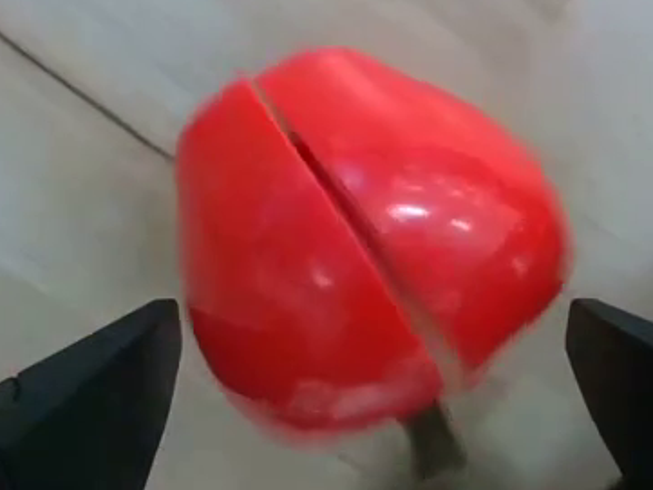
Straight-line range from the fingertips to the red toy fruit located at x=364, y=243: 4 centimetres.
